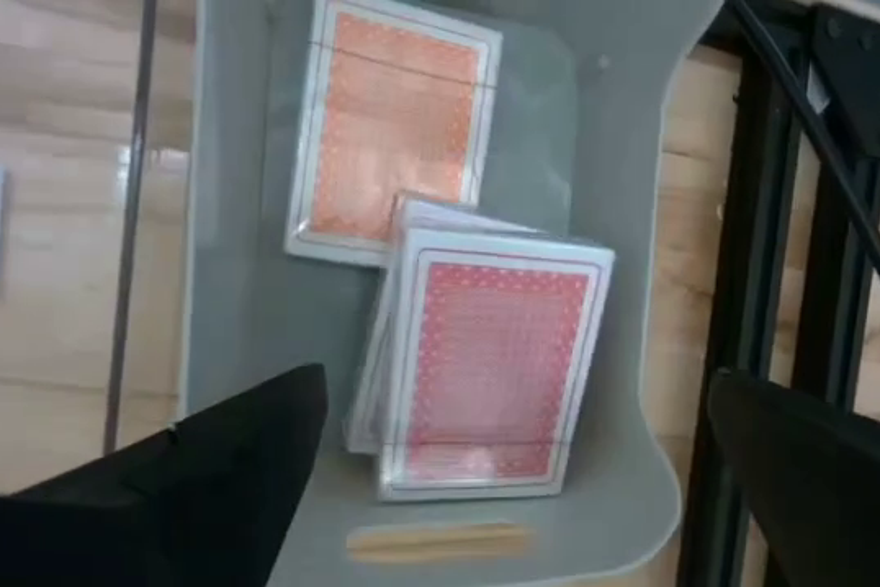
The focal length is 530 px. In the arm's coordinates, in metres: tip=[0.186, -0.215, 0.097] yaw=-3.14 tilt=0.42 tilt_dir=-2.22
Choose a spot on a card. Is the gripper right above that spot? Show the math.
Card: pixel (403, 62)
Where the gripper would land: (452, 347)
Offset right in the image ≈ -0.013 m
Offset up in the image ≈ 0.098 m
Image right, in the arm's axes = (cos(yaw), sin(yaw)) = (cos(-3.14), sin(-3.14)) = (-1.000, -0.002)
Image up, in the arm's axes = (-sin(yaw), cos(yaw)) = (0.002, -1.000)
Move = offset right × image right + offset up × image up = -0.013 × (-1.000, -0.002) + 0.098 × (0.002, -1.000) = (0.013, -0.098) m
Goal = tip + move = (0.186, -0.215) + (0.013, -0.098) = (0.199, -0.313) m
Distance to move = √(0.013² + (-0.098)²) = 0.099 m
Lined up (within 0.02 m)? 0.099 ≥ 0.02, so no
